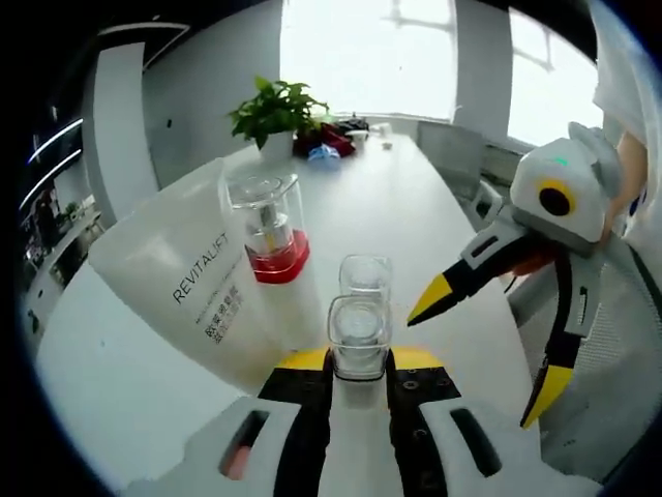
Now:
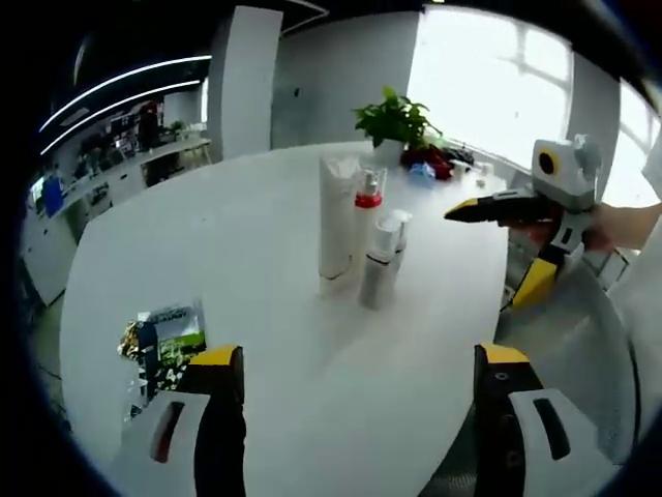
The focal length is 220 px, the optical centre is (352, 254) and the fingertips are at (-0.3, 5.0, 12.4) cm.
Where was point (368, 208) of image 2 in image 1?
[290, 281]
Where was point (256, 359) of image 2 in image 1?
out of view
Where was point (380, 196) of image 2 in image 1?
[302, 242]
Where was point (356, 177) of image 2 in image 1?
[236, 218]
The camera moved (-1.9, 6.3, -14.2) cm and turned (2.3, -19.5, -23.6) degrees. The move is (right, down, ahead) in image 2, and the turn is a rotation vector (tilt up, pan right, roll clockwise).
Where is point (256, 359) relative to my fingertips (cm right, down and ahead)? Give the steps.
In image 1: out of view, so can't triangulate
Depth by eye: about 20.8 cm
Right of the camera: about -10.8 cm
Down from the camera: about 11.7 cm
Offset = (right, down, depth) - fingertips = (-10.8, 11.7, 20.8) - (-0.3, 5.0, 12.4) = (-10.5, 6.7, 8.4) cm
Between the fingers? no
